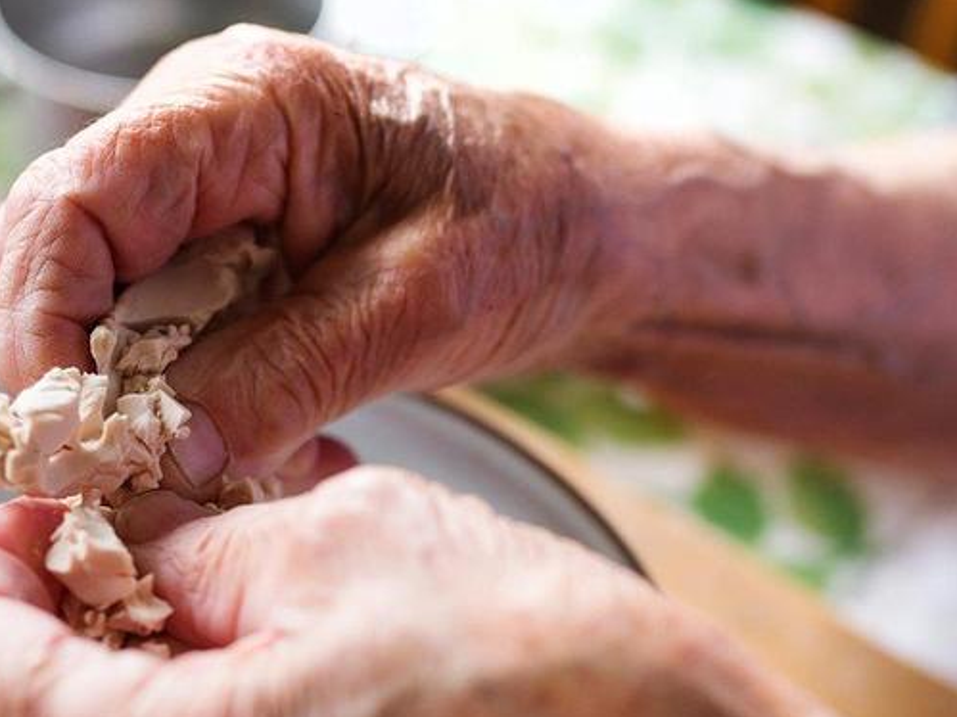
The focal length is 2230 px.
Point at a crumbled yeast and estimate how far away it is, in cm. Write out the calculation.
Position in the image: (119, 428)
Edges: (62, 612), (200, 240)
Apparent span = √((200 − 62)² + (612 − 240)²) = 397 px
Physical span ≈ 7.4 cm
Distance = focal length × physical span ÷ apparent span = 2230 × 7.4 ÷ 397 = 41.6 cm
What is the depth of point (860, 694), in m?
0.546
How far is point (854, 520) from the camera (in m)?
0.641
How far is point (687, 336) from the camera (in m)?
0.572
